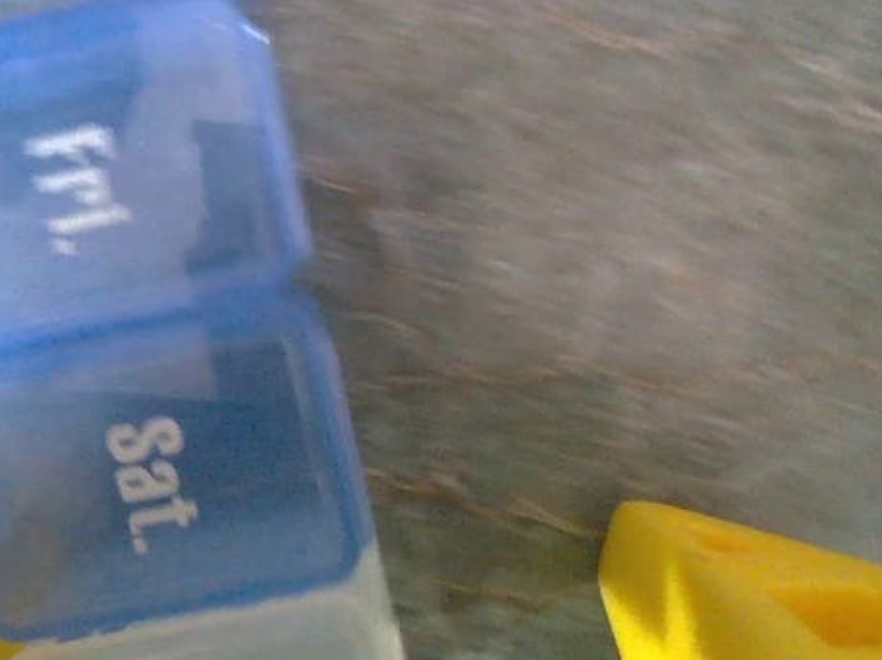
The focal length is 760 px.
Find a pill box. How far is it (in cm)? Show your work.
Pixel: (80, 166)
Endpoints: (40, 16), (105, 324)
Size in pixels = √((105 − 40)² + (324 − 16)²) = 315 px
True size ≈ 2.9 cm
Depth = focal length × true size / size in pixels = 760 × 2.9 / 315 = 7.0 cm
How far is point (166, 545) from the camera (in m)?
0.071
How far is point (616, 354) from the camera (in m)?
0.091
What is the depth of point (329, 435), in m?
0.071
